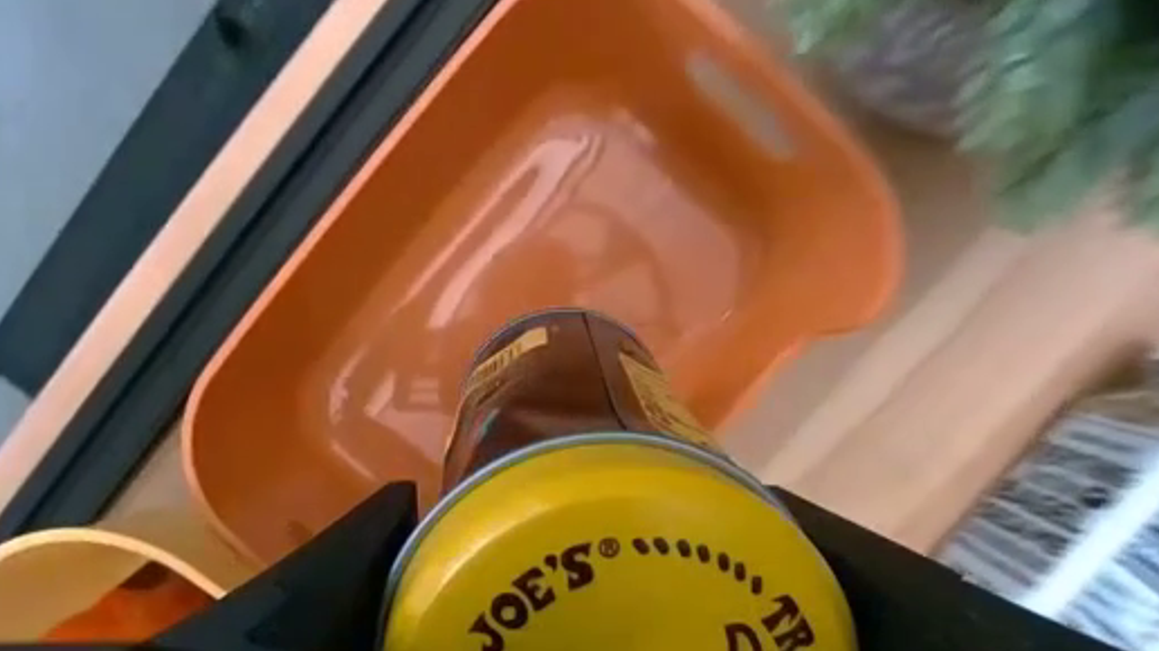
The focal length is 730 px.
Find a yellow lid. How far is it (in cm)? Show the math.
Location: (618, 640)
Edge pixels: (389, 615), (850, 615)
Size in the image = 850 − 389 = 461 px
Real size ≈ 4.3 cm
Depth = focal length × real size / size in the image = 730 × 4.3 / 461 = 6.8 cm
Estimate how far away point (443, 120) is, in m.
0.17
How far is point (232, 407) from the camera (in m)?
0.18
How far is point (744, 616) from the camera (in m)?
0.07
